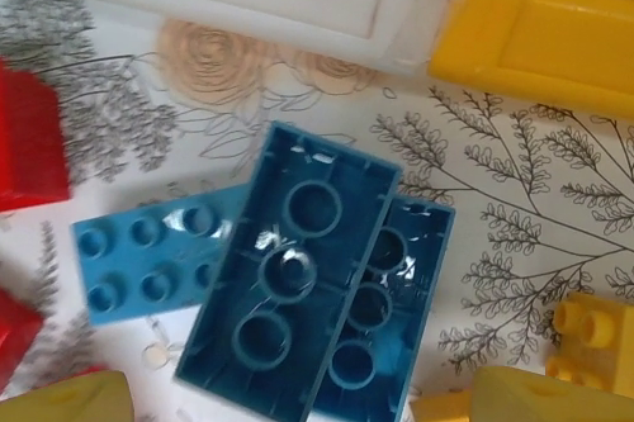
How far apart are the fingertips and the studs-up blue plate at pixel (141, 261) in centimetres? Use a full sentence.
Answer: The studs-up blue plate lies roughly 7.1 cm from the fingertips.
